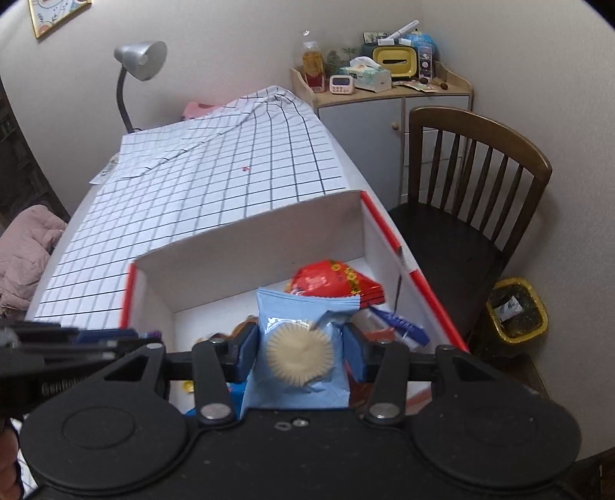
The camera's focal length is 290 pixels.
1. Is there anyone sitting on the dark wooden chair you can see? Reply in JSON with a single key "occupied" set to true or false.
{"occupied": false}
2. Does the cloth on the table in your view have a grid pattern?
Yes, the cloth is white with a grid of dark lines.
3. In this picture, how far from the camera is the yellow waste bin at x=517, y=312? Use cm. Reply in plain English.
It's about 77.4 cm away.
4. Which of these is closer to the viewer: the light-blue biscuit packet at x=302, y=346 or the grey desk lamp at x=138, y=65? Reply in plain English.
The light-blue biscuit packet is closest.
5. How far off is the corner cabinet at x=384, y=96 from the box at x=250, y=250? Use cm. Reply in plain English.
Close to 74.4 cm.
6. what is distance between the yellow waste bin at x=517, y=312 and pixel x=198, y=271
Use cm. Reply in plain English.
They're about 98.9 cm apart.
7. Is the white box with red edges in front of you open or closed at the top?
The white box is open at the top.
